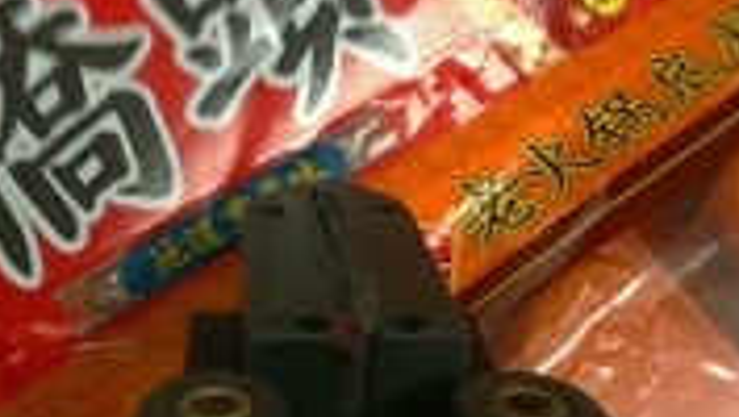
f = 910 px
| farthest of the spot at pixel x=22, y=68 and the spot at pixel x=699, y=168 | the spot at pixel x=699, y=168 |
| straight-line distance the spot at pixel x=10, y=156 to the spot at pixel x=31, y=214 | 0.6 centimetres |
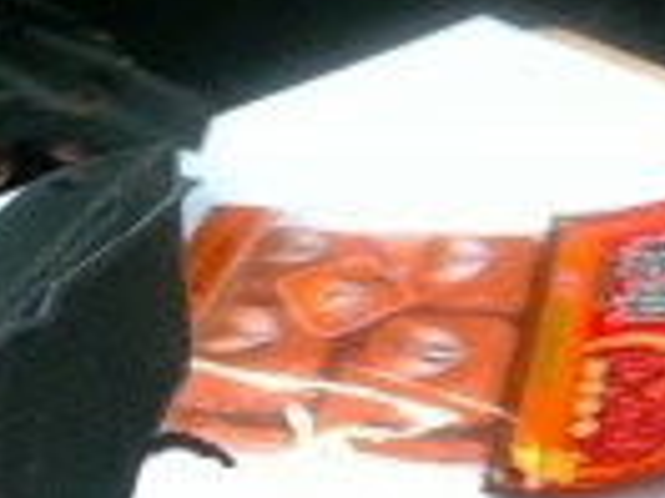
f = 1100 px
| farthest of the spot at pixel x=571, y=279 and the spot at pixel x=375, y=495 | the spot at pixel x=571, y=279 |
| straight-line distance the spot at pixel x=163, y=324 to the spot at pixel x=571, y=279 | 41.0 centimetres |
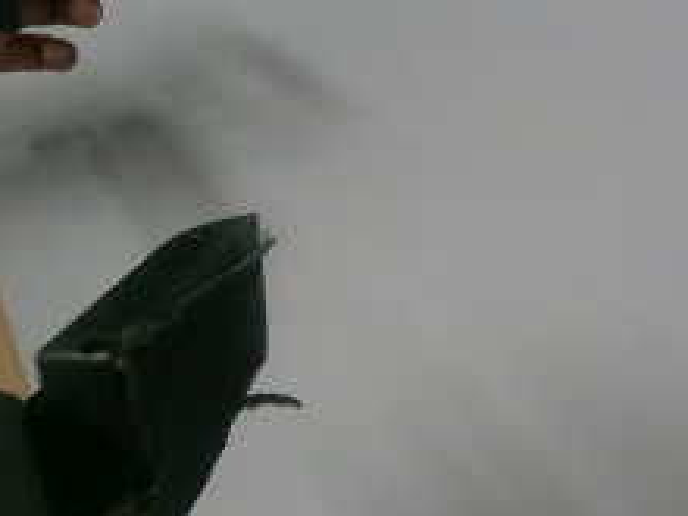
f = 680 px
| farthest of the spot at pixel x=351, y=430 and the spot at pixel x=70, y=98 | the spot at pixel x=70, y=98 |
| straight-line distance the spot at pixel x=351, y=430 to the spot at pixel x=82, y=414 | 16.2 centimetres |
